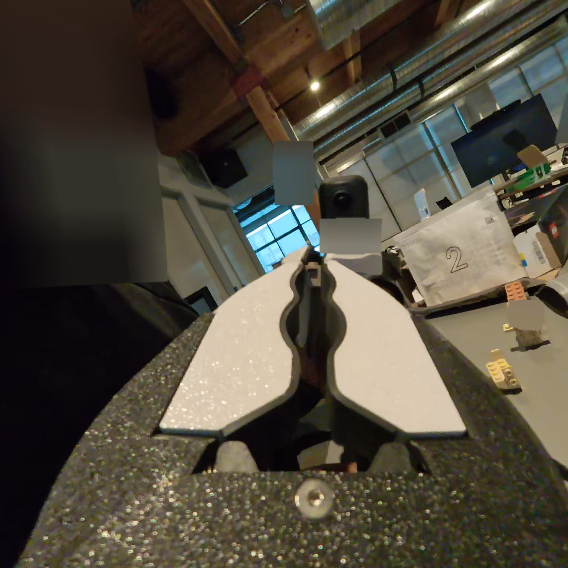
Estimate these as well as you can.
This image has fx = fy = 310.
- range to the spot at 546,420 (m): 0.2
- depth at the spot at 275,102 (m): 4.0
- the spot at 479,3 / the spot at 546,420 distance (m): 5.8
- the spot at 553,176 depth estimate (m): 2.6
